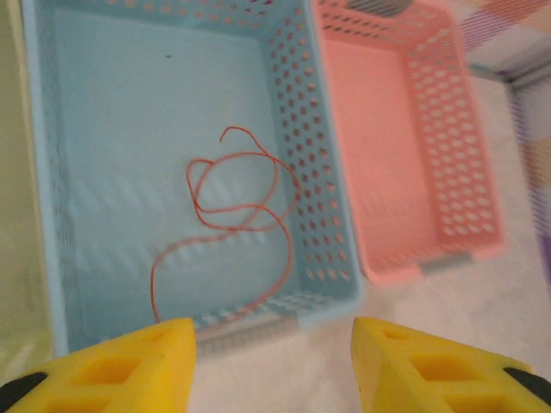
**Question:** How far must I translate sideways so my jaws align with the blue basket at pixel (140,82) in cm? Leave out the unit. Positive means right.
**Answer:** -11.5

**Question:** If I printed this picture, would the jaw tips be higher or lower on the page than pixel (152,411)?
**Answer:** higher

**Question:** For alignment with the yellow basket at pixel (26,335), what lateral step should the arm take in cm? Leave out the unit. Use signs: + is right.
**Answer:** -16.8

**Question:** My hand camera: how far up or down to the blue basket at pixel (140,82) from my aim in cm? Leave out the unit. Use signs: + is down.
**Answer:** -4.2

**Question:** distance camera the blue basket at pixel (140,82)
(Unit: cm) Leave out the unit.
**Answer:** 29.7

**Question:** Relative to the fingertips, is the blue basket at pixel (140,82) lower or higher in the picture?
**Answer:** higher

